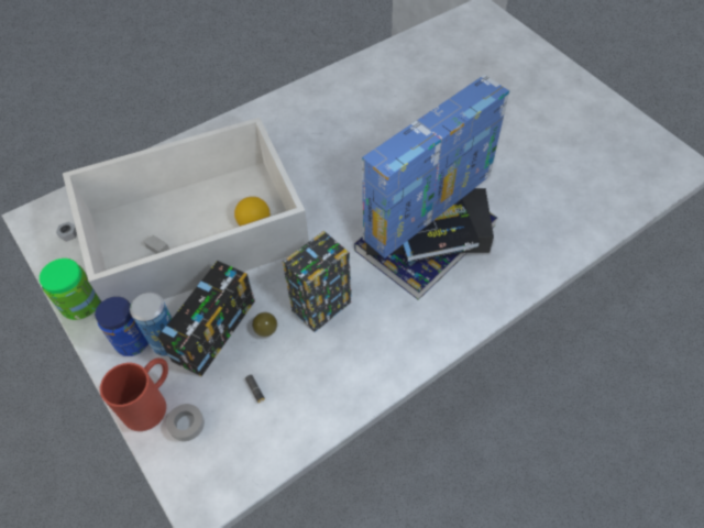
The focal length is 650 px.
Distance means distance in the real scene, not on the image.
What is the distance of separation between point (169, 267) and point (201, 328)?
14.7 centimetres

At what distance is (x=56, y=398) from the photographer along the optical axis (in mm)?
2093

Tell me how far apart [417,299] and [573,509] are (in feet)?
3.42

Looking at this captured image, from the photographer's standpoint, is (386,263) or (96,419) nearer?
(386,263)

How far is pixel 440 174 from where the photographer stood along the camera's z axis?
1.10 m

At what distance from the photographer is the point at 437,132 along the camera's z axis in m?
1.03

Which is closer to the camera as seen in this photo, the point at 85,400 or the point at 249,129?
the point at 249,129

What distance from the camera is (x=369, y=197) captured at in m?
1.06

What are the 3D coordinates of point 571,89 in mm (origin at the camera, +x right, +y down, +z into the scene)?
(525, -418, 1534)

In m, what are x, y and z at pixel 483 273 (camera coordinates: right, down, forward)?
(0.254, 0.018, 1.247)

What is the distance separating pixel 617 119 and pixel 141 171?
1.05m

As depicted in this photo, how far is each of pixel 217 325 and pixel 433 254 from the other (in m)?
0.40

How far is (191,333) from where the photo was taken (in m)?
1.08

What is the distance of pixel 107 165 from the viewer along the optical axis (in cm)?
126.0

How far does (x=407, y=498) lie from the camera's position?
1887 mm

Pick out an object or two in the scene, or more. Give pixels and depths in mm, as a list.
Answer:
- can (151, 318): 1057 mm
- jar (120, 327): 1085 mm
- box (208, 318): 1095 mm
- ball (264, 323): 1148 mm

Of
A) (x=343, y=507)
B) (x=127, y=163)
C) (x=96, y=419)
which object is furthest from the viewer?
(x=96, y=419)

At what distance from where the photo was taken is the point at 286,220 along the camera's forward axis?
1.19 metres
